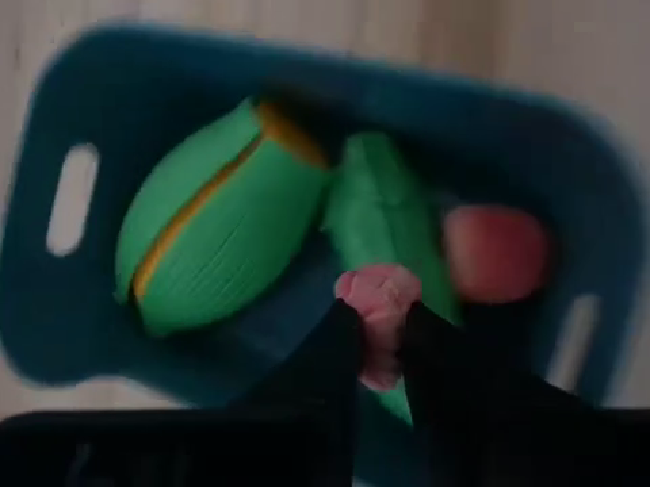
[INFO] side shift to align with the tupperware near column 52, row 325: left 0.10 m
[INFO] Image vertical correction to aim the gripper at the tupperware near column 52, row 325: down
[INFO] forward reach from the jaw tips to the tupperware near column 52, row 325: 0.02 m
